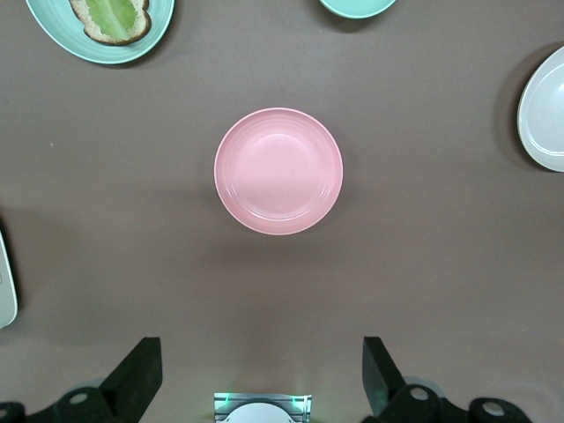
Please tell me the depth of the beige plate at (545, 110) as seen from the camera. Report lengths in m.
Around 0.518 meters

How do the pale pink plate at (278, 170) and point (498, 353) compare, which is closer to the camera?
The pale pink plate at (278, 170)

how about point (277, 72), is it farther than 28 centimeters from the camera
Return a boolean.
True

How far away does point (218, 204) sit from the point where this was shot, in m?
Around 0.565 meters

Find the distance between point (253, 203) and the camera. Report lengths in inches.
Around 22.0 inches

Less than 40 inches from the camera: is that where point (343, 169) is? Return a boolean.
True

